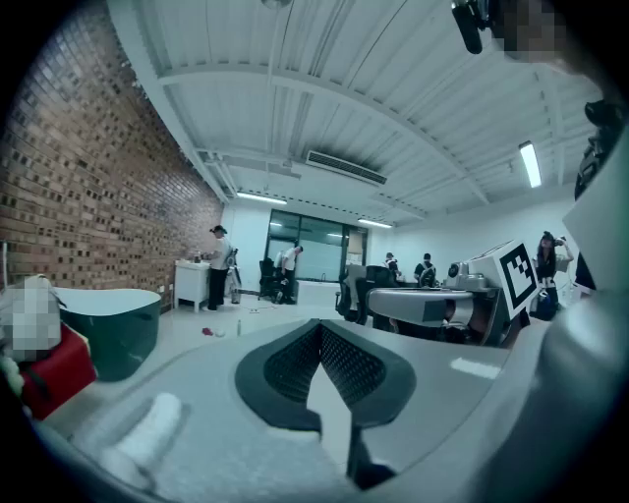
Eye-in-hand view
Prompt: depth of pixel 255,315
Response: 2.432 meters

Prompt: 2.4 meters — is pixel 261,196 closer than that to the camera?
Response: Nope

